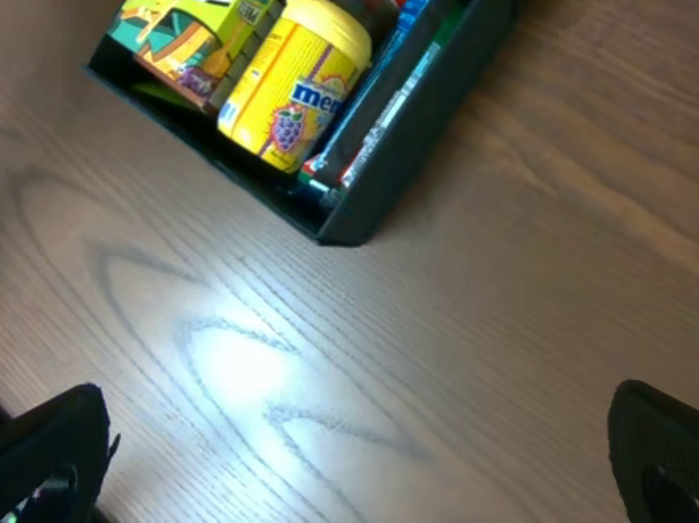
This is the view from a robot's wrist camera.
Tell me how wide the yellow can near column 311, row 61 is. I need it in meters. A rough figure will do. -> 0.05
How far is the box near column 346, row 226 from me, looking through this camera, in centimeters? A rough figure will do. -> 29
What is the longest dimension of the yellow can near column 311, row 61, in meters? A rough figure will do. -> 0.09
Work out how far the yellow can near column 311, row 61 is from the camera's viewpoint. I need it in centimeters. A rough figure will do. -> 28
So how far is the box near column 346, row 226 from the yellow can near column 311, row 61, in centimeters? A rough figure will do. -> 9
